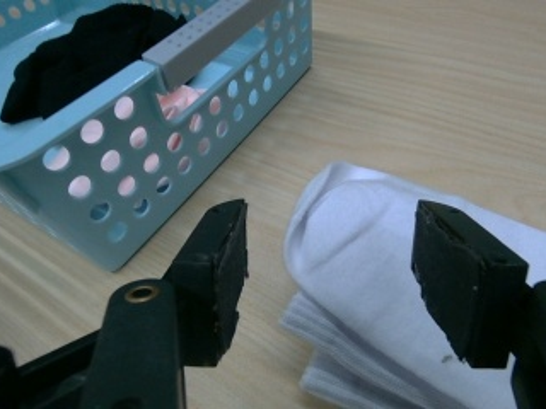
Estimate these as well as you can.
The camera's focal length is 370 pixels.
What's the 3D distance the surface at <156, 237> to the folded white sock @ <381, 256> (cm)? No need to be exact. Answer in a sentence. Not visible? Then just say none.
A straight line from the surface at <156, 237> to the folded white sock @ <381, 256> would be 11 centimeters long.
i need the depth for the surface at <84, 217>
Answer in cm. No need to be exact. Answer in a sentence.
From where the picture was taken, the surface at <84, 217> is about 15 centimeters away.
